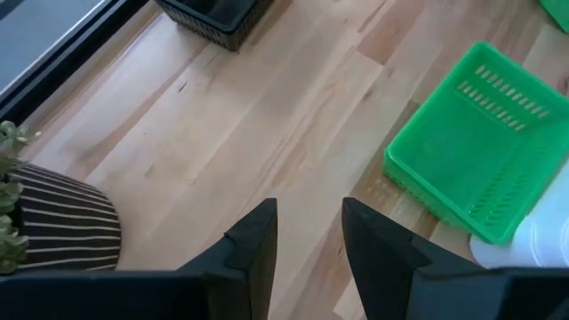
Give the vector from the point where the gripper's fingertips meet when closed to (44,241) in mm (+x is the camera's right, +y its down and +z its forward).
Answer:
(-161, 30, 68)

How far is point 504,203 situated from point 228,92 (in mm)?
289

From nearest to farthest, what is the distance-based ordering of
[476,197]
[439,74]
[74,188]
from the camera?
[74,188] → [476,197] → [439,74]

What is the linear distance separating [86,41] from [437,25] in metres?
0.40

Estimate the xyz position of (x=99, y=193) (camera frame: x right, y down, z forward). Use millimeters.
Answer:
(-180, 29, 273)

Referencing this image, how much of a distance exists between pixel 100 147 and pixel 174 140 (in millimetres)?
76

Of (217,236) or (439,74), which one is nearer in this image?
(217,236)

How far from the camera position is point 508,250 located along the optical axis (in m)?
0.23

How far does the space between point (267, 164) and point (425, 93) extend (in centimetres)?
19.3

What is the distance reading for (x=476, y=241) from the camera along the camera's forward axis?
0.27 metres

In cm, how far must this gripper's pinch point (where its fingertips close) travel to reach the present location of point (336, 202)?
18.4

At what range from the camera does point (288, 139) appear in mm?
303

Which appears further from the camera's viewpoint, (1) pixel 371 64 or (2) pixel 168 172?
(1) pixel 371 64

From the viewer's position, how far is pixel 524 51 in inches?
13.27

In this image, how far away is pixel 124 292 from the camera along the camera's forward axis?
34 mm

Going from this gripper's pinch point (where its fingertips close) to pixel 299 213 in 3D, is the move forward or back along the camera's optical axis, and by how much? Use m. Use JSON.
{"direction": "forward", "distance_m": 0.174}

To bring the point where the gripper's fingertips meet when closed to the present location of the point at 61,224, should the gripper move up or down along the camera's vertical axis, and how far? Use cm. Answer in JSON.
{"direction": "down", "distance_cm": 2.3}

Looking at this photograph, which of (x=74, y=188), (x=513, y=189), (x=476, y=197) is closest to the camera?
(x=74, y=188)

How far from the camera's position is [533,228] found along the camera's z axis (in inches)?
8.26

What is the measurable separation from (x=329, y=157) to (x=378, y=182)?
5.6 cm

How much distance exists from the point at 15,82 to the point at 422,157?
42.8 cm

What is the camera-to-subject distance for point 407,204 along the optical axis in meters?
0.29

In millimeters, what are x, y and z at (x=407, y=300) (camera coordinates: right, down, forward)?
(26, 30, 62)

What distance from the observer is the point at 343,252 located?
276 mm

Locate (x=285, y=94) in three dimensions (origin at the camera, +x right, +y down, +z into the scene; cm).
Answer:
(-0.1, -7.4, 31.5)

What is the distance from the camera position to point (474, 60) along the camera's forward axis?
0.907 ft
